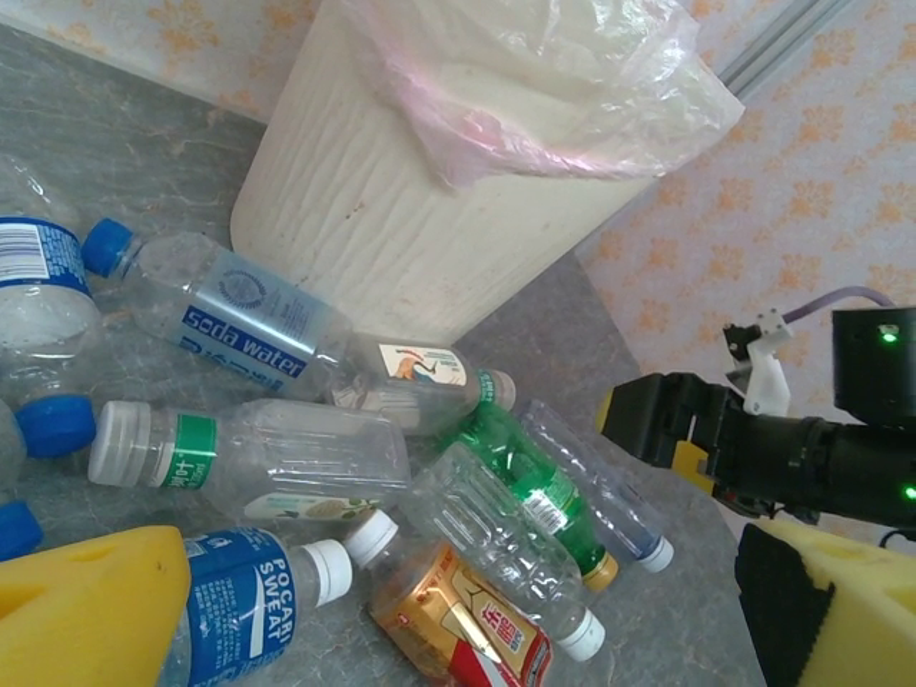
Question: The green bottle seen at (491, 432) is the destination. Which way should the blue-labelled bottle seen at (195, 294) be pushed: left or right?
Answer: Right

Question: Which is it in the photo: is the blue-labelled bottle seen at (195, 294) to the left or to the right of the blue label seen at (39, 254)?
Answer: Right

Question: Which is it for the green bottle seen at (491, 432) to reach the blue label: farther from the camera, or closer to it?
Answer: Closer

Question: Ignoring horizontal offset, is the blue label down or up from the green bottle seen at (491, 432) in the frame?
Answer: Up

